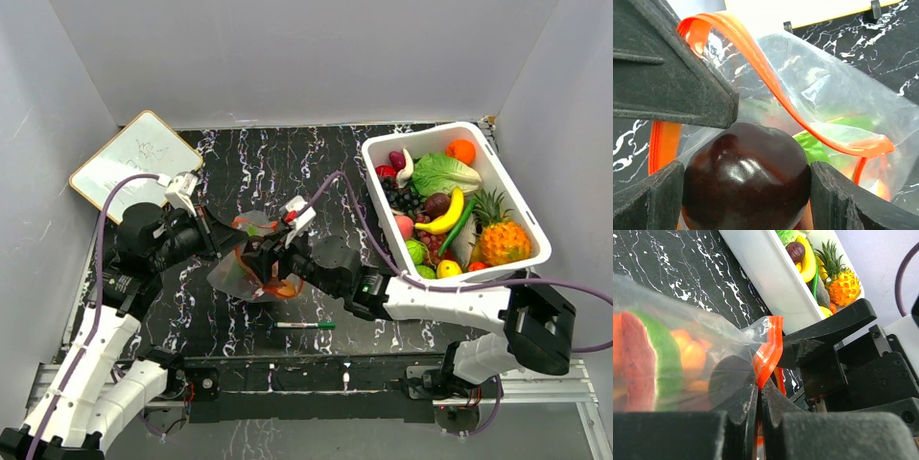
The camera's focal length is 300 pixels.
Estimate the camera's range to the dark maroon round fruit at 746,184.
about 125 millimetres
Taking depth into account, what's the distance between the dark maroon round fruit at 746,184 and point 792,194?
about 22 millimetres
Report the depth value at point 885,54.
about 474 millimetres
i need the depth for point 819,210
about 125 millimetres
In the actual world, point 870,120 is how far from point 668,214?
about 338 millimetres
